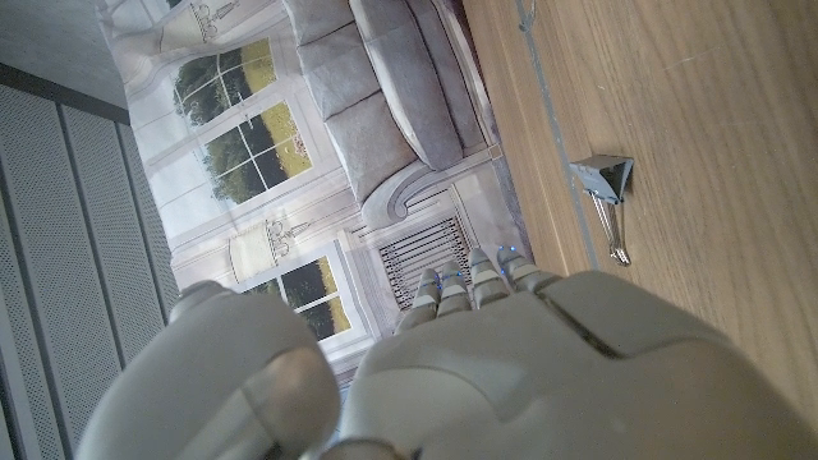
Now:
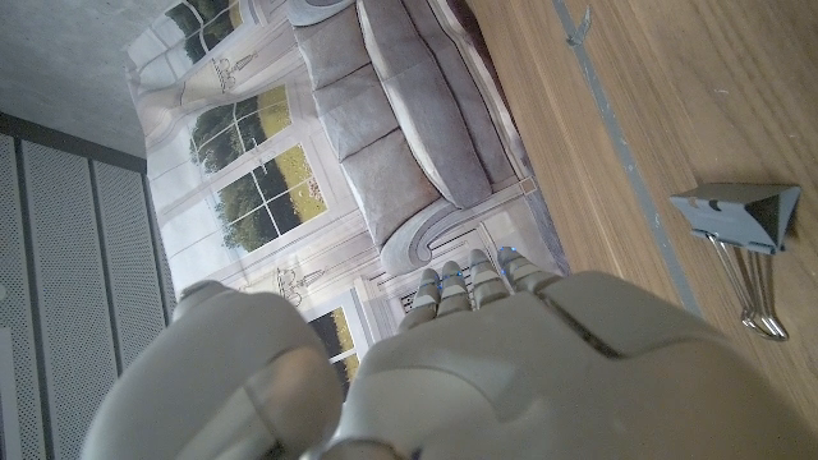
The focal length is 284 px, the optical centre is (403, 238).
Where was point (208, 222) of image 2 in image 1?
[197, 174]
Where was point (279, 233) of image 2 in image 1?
[266, 187]
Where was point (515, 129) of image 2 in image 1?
[487, 98]
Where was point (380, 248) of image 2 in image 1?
[361, 204]
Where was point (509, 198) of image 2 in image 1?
[478, 162]
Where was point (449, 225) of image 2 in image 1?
[424, 185]
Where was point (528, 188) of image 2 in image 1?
[495, 154]
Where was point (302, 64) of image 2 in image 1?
[285, 17]
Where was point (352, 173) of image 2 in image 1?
[335, 132]
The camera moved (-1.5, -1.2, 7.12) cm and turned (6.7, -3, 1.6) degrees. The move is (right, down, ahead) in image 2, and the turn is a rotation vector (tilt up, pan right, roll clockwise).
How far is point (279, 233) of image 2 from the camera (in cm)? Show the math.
Same point in image 1: (266, 187)
Lens distortion: small
Corrected for the turn = (266, 187) rotated by (-6.7, 3, -1.6) degrees = (285, 225)
Disparity in y = 225 - 233 = -8 px, too small to triangulate
Depth by eye: about 67.2 cm
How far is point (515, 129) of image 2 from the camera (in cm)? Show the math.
Same point in image 1: (487, 98)
Lens distortion: small, but non-square pixels can throw off triangulation
Depth by eye: about 58.5 cm
